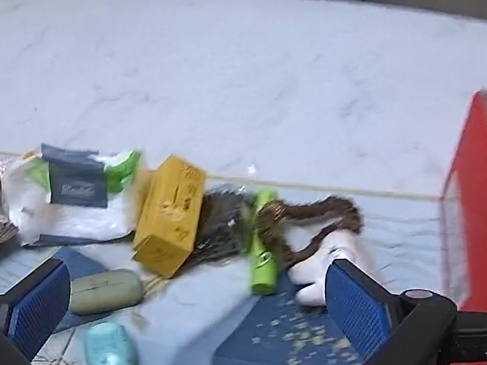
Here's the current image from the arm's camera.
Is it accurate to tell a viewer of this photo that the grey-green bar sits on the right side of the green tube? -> No
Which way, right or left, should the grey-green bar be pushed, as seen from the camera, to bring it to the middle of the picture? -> Right
